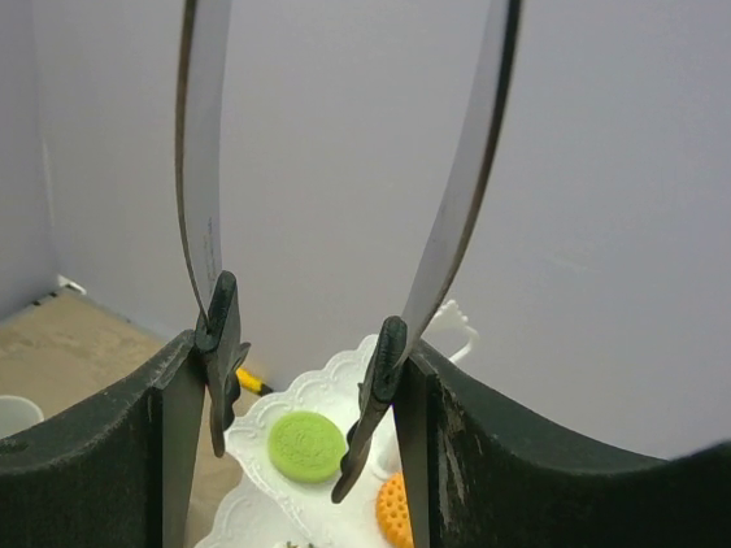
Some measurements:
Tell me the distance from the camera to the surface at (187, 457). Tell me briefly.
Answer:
About 119 millimeters from the camera.
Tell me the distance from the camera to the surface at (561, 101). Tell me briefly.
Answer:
About 462 millimeters from the camera.
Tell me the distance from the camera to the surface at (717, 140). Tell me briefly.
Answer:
About 431 millimeters from the camera.
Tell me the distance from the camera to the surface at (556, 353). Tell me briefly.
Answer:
About 550 millimeters from the camera.
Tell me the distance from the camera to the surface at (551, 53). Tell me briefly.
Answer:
About 452 millimeters from the camera.
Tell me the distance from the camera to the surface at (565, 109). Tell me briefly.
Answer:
About 463 millimeters from the camera.
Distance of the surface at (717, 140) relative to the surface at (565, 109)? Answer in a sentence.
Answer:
My estimate is 105 millimeters.
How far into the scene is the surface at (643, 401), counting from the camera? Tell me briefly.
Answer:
Somewhere near 535 millimeters.
